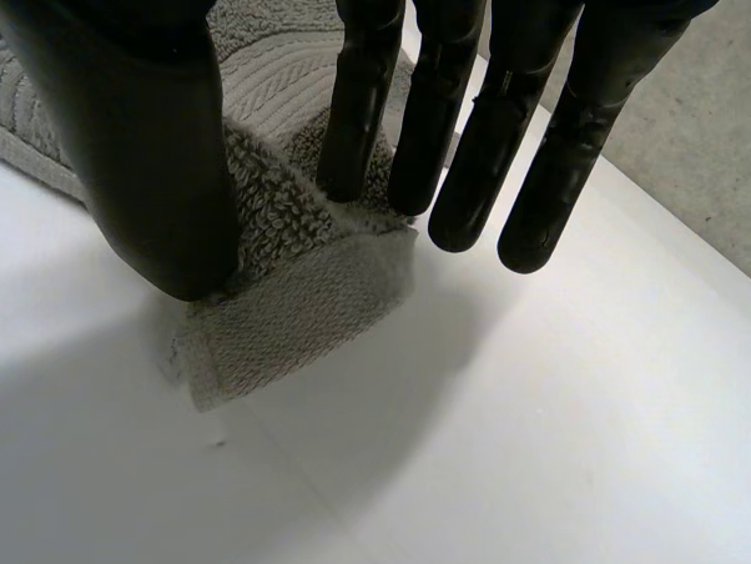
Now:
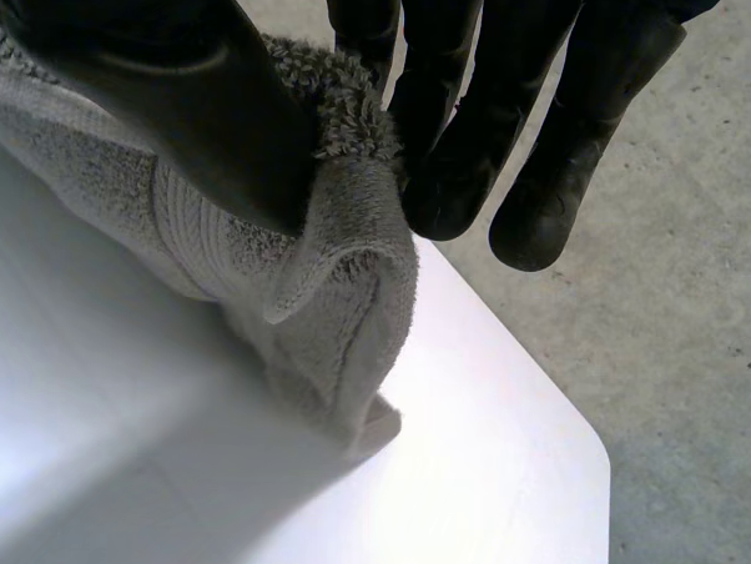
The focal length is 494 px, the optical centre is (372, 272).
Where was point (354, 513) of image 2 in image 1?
[681, 534]
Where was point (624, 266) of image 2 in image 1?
out of view
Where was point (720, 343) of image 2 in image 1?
out of view
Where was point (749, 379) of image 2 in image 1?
out of view
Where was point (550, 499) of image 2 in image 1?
out of view
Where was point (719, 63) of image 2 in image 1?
out of view
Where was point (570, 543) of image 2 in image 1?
out of view
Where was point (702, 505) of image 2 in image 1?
out of view
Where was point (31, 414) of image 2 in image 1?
out of view
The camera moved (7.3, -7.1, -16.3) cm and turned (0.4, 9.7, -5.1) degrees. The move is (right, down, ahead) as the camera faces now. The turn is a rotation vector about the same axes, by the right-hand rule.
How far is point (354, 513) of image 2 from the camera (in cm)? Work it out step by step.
Same point in image 1: (681, 534)
Lens distortion: small
Without the rotation = (681, 534) rotated by (-0.4, -9.7, 5.1) degrees = (554, 538)
Shift in x = 554 - 354 = 200 px
Pixels from centre = 554 - 372 = 182 px
Depth = (focal length × move right - pixels from centre × move ahead) / shift = (494 × 7.3 - 182 × (-16.3)) / 200 = (3606.2 - (-2966.6)) / 200 = 6572.8 / 200 = 32.9 cm
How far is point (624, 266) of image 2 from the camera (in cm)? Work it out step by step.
Same point in image 1: out of view, so can't triangulate
Estimated depth ≈ 63.9 cm
